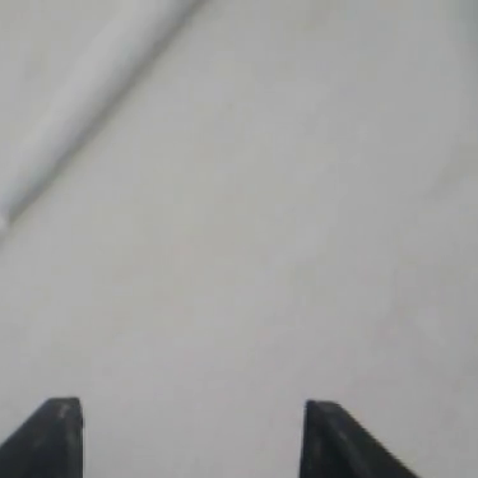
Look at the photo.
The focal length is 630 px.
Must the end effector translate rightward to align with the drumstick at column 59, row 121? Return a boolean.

false

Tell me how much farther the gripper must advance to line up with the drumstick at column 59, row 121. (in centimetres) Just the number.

10.5

